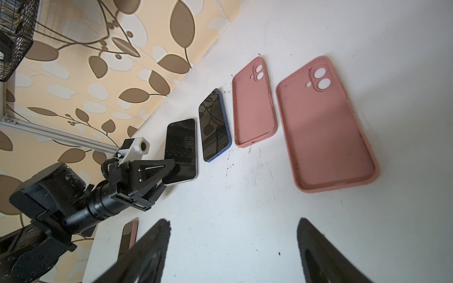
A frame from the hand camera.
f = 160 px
If the end effector travels 4.6 centimetres straight along where it's pointed, does it stop short of the pink case at 332,158?
yes
right of the claw: the pink case at 332,158?
yes
